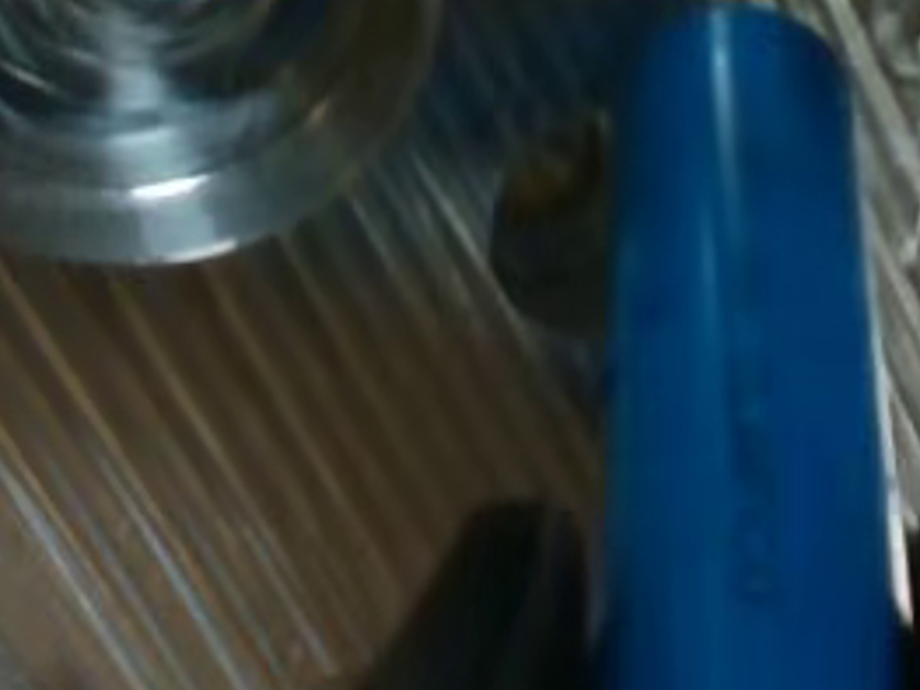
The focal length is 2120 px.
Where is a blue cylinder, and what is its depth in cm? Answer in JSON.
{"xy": [750, 649], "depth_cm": 9.5}
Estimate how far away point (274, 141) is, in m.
0.155
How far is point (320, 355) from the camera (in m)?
0.158
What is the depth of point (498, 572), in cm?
9.3
